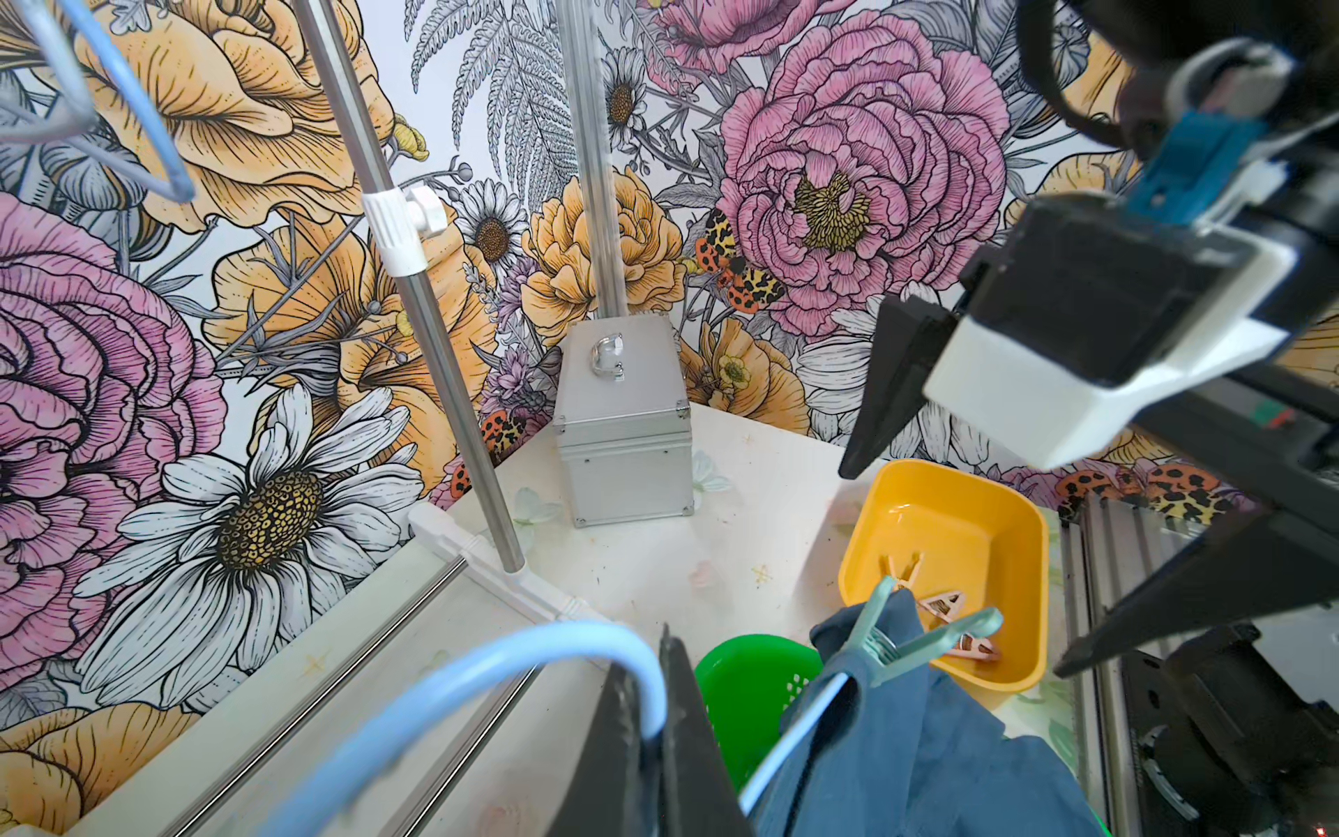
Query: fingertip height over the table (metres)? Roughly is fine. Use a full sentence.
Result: The fingertips are 0.37 m off the table.
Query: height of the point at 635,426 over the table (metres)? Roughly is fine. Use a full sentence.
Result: Relative to the table, the height of the point at 635,426 is 0.15 m.
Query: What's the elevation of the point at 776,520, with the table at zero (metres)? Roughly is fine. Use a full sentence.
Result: The point at 776,520 is 0.00 m above the table.
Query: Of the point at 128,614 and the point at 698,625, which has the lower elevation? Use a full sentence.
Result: Of the point at 128,614 and the point at 698,625, the point at 698,625 is lower.
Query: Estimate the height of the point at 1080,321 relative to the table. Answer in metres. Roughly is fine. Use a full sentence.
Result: The point at 1080,321 is 0.42 m above the table.
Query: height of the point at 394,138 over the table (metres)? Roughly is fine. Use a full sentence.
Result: The point at 394,138 is 0.43 m above the table.
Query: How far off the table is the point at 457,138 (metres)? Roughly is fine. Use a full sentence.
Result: The point at 457,138 is 0.42 m above the table.
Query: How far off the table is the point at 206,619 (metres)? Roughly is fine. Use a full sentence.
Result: The point at 206,619 is 0.08 m above the table.
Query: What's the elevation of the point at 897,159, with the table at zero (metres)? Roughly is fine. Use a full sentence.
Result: Relative to the table, the height of the point at 897,159 is 0.36 m.
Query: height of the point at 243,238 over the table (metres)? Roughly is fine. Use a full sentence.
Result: Measured up from the table, the point at 243,238 is at 0.38 m.
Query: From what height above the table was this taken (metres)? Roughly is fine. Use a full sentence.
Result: The camera is 0.47 m above the table.
